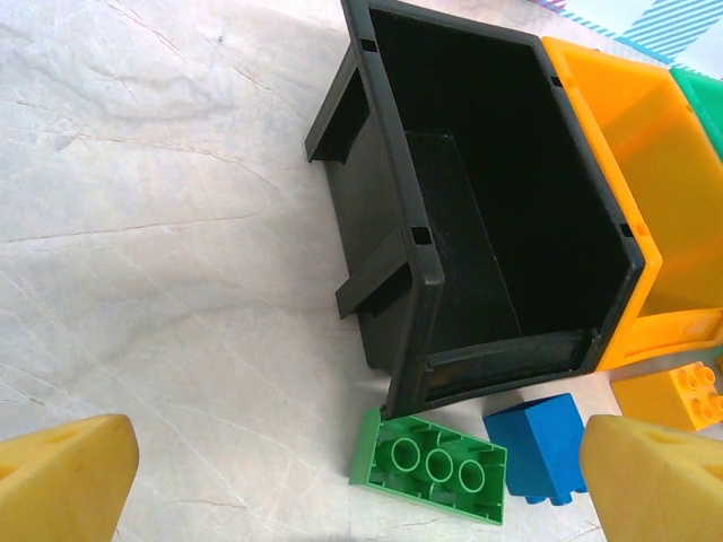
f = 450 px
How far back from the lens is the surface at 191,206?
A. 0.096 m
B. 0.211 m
B
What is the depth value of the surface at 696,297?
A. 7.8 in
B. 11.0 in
B
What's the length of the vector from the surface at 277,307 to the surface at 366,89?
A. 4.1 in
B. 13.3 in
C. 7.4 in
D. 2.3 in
A
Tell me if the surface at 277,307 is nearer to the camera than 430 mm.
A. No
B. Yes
B
